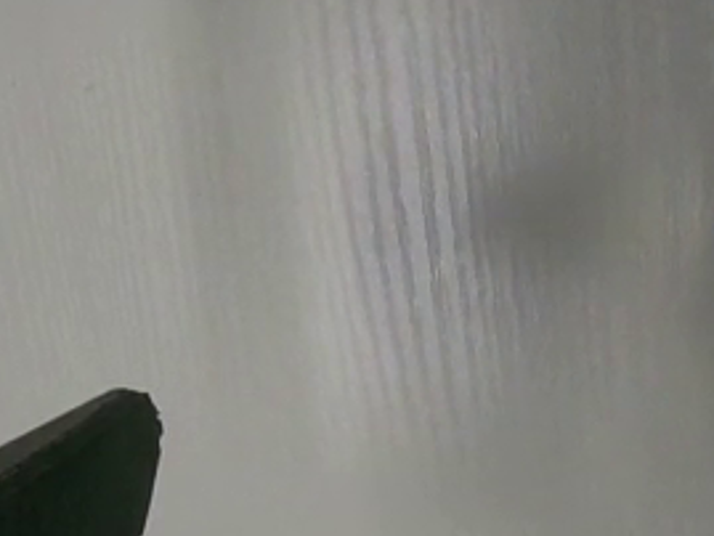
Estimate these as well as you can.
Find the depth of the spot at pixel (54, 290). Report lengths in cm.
roughly 23.0cm
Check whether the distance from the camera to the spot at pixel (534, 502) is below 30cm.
yes
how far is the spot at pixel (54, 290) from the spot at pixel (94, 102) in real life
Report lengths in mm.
roughly 46mm
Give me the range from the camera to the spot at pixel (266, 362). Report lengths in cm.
roughly 20.3cm
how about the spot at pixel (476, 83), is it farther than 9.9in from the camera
no
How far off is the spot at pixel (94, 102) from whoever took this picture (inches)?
roughly 8.1in
